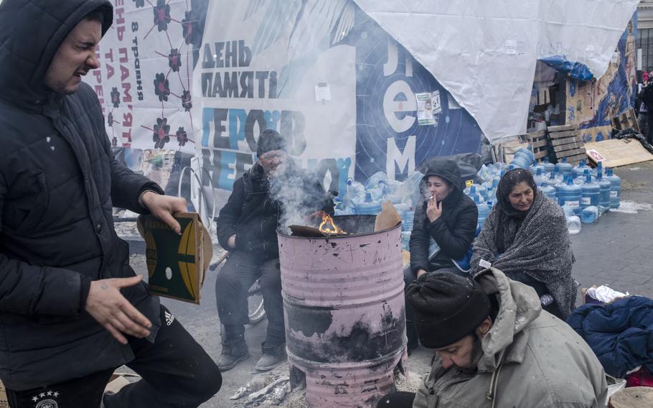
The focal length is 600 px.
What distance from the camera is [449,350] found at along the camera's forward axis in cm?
222

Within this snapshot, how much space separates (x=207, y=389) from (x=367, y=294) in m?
1.13

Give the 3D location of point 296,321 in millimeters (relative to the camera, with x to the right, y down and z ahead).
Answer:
(-182, 701, 3584)

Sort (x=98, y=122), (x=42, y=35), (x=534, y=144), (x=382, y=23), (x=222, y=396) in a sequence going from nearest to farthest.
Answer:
1. (x=42, y=35)
2. (x=98, y=122)
3. (x=222, y=396)
4. (x=382, y=23)
5. (x=534, y=144)

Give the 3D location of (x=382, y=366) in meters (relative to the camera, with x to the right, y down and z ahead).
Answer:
(0.34, 0.97, 3.58)

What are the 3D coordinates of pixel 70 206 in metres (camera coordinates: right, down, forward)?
(-0.95, 0.01, 2.23)

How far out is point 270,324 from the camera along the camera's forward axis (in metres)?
4.69

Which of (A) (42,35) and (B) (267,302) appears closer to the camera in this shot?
(A) (42,35)

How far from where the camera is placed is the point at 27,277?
6.73 feet

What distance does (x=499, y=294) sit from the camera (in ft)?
7.07

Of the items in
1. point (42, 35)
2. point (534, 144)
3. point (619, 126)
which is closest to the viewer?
point (42, 35)

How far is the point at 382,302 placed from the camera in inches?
138

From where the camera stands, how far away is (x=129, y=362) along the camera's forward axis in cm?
253

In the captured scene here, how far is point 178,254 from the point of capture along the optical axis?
2562 mm

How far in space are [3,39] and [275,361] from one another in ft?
10.3

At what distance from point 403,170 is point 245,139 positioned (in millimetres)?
2187

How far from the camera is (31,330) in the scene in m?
2.19

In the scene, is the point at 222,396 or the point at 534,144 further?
the point at 534,144

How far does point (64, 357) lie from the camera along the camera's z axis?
2.24 m

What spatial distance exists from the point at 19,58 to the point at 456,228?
11.8 feet

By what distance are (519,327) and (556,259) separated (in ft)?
7.52

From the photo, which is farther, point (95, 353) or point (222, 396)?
point (222, 396)

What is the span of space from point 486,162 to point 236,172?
3.90 meters
